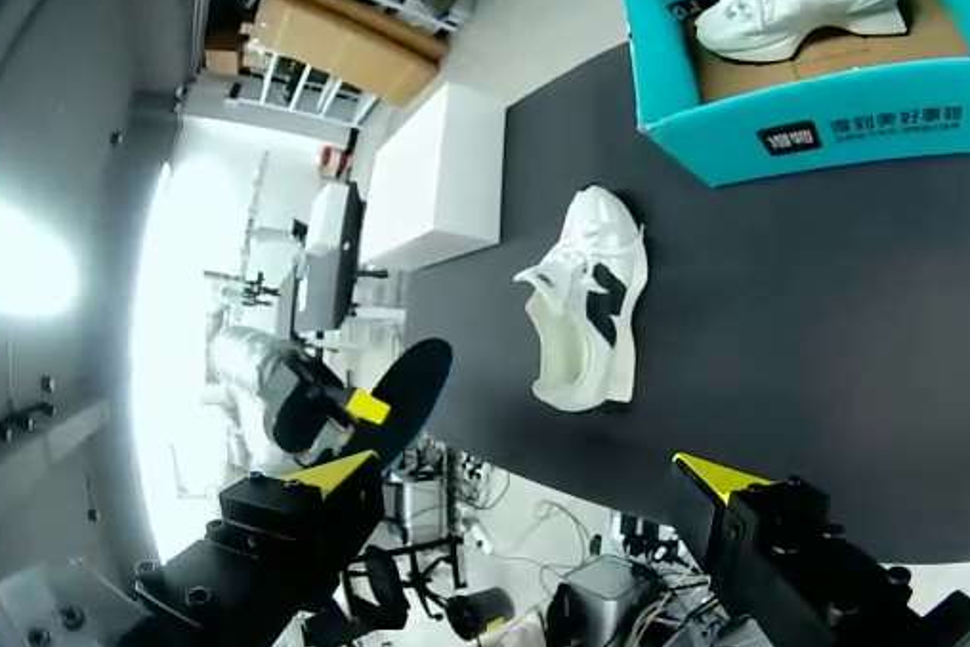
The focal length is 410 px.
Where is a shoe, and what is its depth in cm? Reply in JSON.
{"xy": [590, 277], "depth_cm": 46.6}
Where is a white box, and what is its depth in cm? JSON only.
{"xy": [438, 172], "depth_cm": 64.5}
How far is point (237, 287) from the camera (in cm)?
146.7
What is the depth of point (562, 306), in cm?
44.2
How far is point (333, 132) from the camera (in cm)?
429.9
